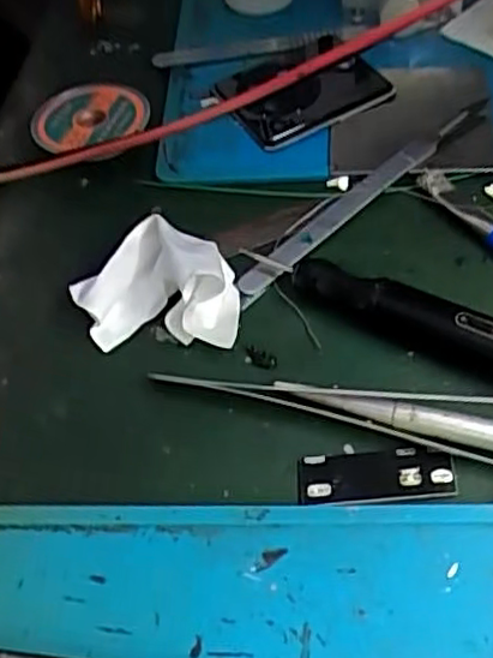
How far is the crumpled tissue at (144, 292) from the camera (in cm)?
24.6
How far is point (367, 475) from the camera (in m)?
0.214
